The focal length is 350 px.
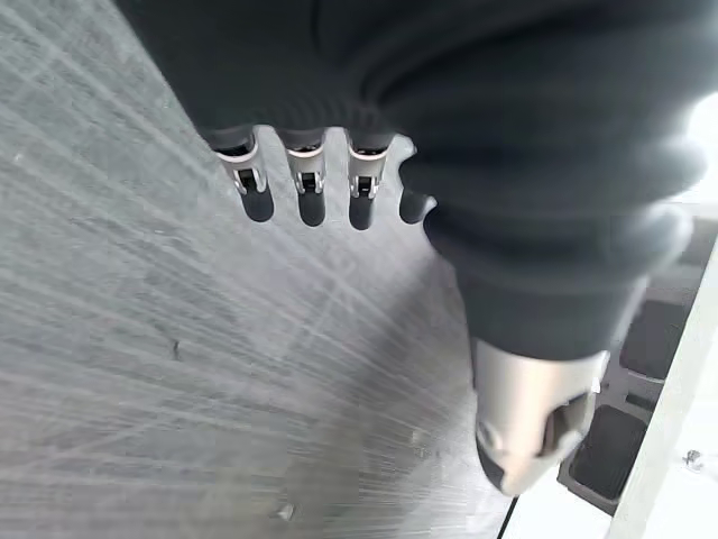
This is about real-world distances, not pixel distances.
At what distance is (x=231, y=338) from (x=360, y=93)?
647 millimetres

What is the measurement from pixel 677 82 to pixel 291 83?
0.067m

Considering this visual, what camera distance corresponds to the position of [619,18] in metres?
0.043

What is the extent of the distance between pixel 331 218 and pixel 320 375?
37.3 cm

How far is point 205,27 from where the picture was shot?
0.068 m

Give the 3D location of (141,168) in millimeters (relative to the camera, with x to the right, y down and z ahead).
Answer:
(-317, -170, 496)

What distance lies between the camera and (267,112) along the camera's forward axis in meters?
0.087

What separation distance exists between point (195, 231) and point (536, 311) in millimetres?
594

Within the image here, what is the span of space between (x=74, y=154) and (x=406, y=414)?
1060mm

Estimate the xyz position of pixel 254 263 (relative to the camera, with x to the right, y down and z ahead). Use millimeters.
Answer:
(-207, -48, 642)

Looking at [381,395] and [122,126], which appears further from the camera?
[381,395]

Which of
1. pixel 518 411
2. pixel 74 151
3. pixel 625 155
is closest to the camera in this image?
pixel 625 155

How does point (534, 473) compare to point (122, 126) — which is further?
point (122, 126)

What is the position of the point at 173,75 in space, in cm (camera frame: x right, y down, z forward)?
(-4.3, -4.8, 7.9)

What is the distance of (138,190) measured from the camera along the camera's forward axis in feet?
1.648

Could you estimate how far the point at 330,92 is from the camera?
7.4cm

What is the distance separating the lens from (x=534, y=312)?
68 millimetres

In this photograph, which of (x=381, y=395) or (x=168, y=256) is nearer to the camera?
(x=168, y=256)

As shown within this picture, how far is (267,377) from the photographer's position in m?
0.732

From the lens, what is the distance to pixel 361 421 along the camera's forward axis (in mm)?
1008

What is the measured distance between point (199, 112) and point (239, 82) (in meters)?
0.019

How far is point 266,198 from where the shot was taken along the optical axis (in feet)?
0.573

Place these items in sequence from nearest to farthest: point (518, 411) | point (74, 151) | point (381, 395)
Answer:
1. point (518, 411)
2. point (74, 151)
3. point (381, 395)
